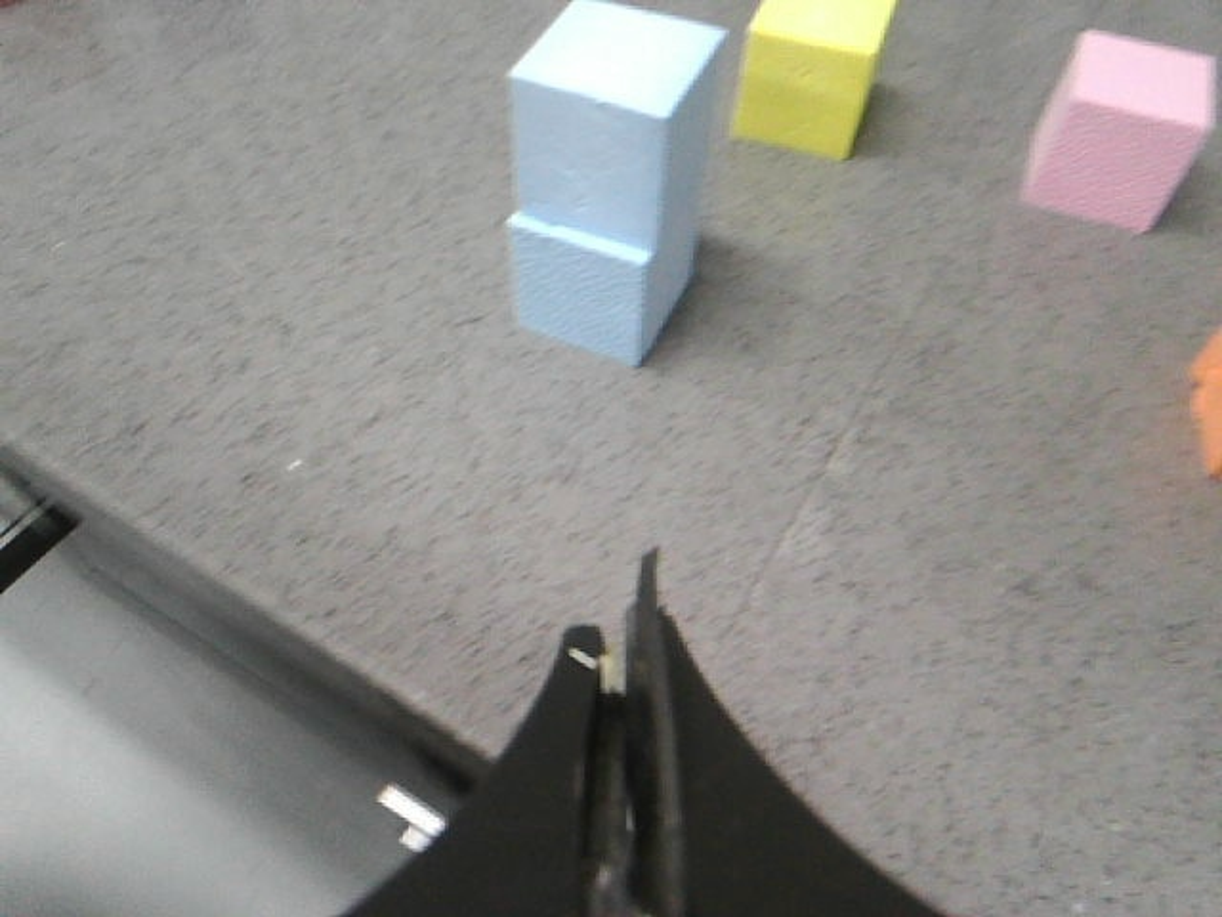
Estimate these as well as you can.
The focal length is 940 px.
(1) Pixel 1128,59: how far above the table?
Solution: About 60 millimeters.
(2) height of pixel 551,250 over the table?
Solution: About 51 millimeters.
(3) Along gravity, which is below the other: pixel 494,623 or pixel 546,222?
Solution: Pixel 494,623.
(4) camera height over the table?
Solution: About 303 millimeters.
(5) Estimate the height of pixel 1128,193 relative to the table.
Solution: About 19 millimeters.
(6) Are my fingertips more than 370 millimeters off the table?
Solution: Nope.
